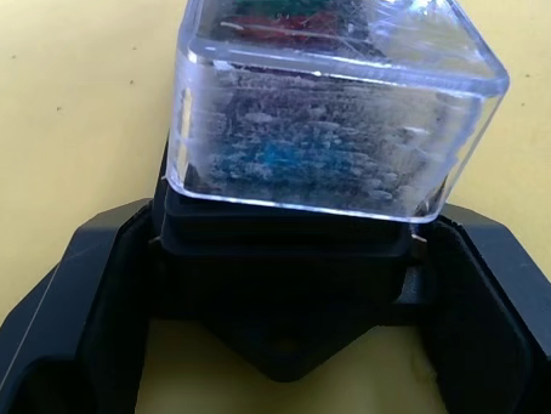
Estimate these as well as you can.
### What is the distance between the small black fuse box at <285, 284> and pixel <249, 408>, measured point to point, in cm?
2.6 cm

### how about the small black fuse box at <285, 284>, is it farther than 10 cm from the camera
nope

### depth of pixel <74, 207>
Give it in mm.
108 mm

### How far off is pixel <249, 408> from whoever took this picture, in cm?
8.4 cm

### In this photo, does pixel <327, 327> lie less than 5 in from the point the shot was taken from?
yep

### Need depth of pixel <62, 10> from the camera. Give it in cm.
16.5 cm

